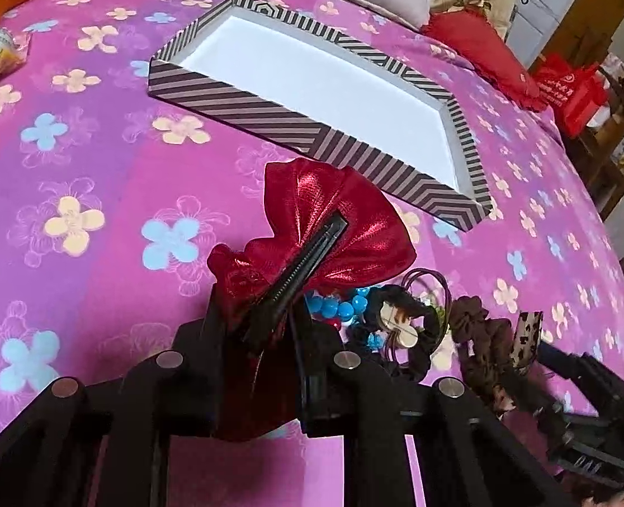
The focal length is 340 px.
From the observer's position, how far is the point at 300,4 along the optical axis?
1.634ft

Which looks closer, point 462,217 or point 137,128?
point 137,128

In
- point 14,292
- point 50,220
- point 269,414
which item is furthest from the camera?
point 50,220

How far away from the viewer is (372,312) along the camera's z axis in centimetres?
20.5

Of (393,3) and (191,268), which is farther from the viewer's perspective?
(393,3)

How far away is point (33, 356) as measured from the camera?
0.127 m

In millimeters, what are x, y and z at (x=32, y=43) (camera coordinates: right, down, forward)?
(-278, -210, 214)

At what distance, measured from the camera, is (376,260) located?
131mm

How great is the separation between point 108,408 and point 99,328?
4.46 inches

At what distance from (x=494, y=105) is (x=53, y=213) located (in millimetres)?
792

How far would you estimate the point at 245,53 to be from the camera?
12.88 inches

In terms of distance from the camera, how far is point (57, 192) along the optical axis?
173mm

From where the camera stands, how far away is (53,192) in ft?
0.562

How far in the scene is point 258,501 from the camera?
14.3 centimetres

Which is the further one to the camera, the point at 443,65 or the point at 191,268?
the point at 443,65

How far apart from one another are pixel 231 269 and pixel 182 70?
0.187 meters

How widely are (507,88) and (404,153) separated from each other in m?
0.666

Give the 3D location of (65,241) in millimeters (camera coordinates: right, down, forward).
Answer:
(-142, -3, 163)

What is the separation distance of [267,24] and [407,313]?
0.374 m

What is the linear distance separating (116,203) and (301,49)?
1.042ft

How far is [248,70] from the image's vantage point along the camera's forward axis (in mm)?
312

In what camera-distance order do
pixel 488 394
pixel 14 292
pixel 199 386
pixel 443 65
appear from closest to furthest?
pixel 199 386, pixel 14 292, pixel 488 394, pixel 443 65

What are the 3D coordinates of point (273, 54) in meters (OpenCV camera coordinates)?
(-0.038, -0.227, 0.347)
